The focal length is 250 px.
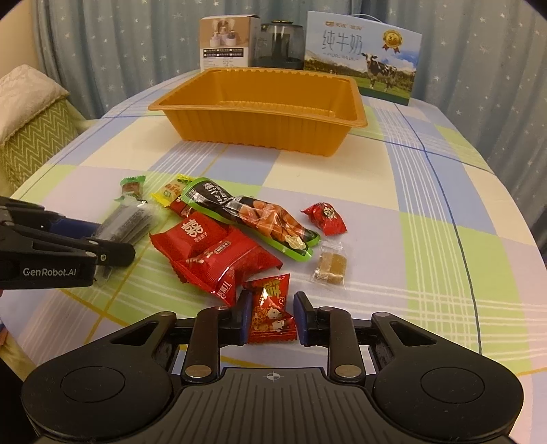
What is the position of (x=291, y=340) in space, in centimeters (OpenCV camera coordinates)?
(1.1, 6.4, 14.8)

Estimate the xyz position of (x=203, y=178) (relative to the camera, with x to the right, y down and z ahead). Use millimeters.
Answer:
(-61, -51, 215)

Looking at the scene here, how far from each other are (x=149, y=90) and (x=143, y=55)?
1.408 ft

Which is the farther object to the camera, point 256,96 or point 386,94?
point 386,94

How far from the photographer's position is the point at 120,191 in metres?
0.258

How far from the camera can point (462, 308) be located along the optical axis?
0.167 metres

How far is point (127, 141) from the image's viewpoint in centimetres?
34.5

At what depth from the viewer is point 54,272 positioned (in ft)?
0.312

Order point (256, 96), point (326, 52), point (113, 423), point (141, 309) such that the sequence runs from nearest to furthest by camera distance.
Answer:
point (113, 423) < point (141, 309) < point (256, 96) < point (326, 52)

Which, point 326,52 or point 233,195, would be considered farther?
point 326,52

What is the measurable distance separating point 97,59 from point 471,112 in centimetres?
153.9

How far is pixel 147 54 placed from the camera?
0.725m

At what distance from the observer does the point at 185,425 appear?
0.125ft

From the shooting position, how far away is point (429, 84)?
23.29 inches

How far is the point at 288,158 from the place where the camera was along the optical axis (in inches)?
12.00

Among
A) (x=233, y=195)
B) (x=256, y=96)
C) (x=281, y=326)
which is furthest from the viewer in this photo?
(x=256, y=96)

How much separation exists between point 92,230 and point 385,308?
9.71 inches

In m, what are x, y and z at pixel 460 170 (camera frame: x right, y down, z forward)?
(0.303, -0.107, 0.322)

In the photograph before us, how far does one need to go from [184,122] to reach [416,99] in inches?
26.77

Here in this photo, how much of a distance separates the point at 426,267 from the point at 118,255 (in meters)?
0.256

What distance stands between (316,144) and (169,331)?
0.274 meters

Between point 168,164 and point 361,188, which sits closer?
point 361,188

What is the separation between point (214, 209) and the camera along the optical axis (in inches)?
7.71
